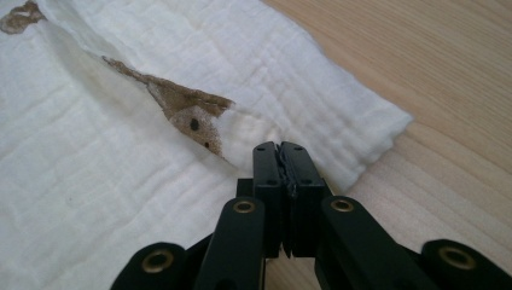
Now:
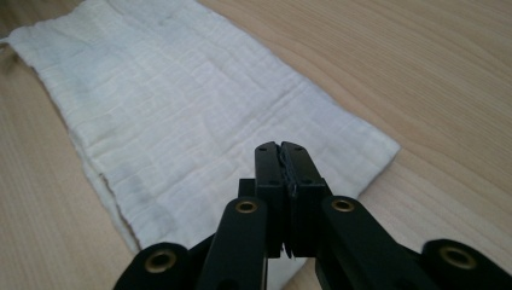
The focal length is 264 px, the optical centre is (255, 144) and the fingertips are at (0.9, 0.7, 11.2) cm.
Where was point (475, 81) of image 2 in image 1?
[476, 36]
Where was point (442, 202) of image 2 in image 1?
[436, 192]
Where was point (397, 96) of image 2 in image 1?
[381, 59]
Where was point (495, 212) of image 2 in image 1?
[500, 201]
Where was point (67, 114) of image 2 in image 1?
out of view
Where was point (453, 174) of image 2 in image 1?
[449, 156]
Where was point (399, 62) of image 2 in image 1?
[383, 16]
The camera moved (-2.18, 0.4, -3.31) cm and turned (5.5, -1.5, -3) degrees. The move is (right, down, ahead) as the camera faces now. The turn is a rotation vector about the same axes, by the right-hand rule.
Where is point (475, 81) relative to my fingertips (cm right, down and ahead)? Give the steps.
Same point in image 1: (476, 36)
Lens distortion: small
Corrected for the turn = (476, 36) rotated by (-5.5, 1.5, 3) degrees = (485, 74)
Disparity in x = 485 - 475 = 10 px
Pixels from centre = 485 - 255 = 230 px
Depth = (focal length * move right - pixels from centre * move ahead) / disparity = (264 * (-2.18) - 230 * (-3.31)) / 10 = (-575.52 - (-761.3)) / 10 = 185.78 / 10 = 18.6 cm
Right of the camera ≈ 15.7 cm
Down from the camera ≈ -4.5 cm
From the fingertips = (right, down, depth) - fingertips = (15.7, -4.5, 18.6) - (0.9, 0.7, 11.2) = (14.8, -5.2, 7.4) cm
Between the fingers? no
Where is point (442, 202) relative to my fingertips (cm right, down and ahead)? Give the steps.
Same point in image 1: (436, 192)
Lens distortion: small
Corrected for the turn = (436, 192) rotated by (-5.5, 1.5, 3) degrees = (447, 230)
Disparity in y = 230 - 202 = 28 px
Pixels from centre = 230 - 144 = 86 px
Depth = (focal length * move down - pixels from centre * move ahead) / disparity = (264 * 0.4 - 86 * (-3.31)) / 28 = (105.6 - (-284.66)) / 28 = 390.26 / 28 = 13.9 cm
Right of the camera = (x - centre x) * depth / focal length = (442 - 255) * 13.9 / 264 = 9.8 cm
Down from the camera = (y - centre y) * depth / focal length = (202 - 144) * 13.9 / 264 = 3.1 cm
From the fingertips = (right, down, depth) - fingertips = (9.8, 3.1, 13.9) - (0.9, 0.7, 11.2) = (8.9, 2.4, 2.7) cm
Between the fingers? no
